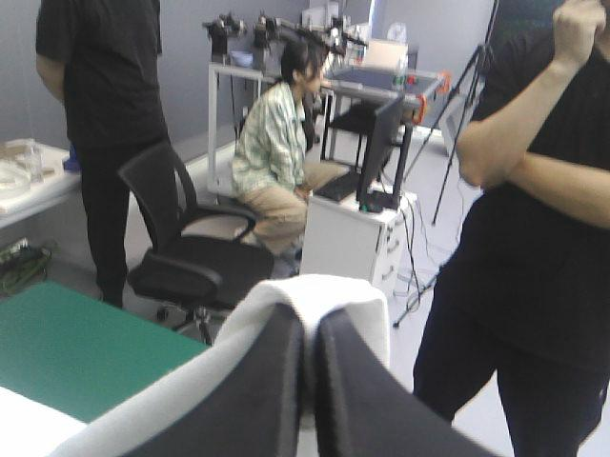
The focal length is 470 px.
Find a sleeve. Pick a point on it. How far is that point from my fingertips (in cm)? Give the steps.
Where the fingertips would meet: pixel (309, 330), depth ≈ 12.2 cm
Sleeve: pixel (58, 23), depth ≈ 161.5 cm
Forward = object depth − fingertip depth = 161.5 − 12.2 = 149.3 cm
Right of the fingertips ≈ -83.6 cm
Down from the fingertips ≈ -65.6 cm
Straight-line distance = √(forward² + right² + down²) = √(149.3² + (-83.6)² + (-65.6)²) = 183.3 cm
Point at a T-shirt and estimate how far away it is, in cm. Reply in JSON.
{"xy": [107, 40], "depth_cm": 167.8}
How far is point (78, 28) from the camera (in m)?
1.650
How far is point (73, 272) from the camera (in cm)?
250.7
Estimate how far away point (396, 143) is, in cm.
225.8
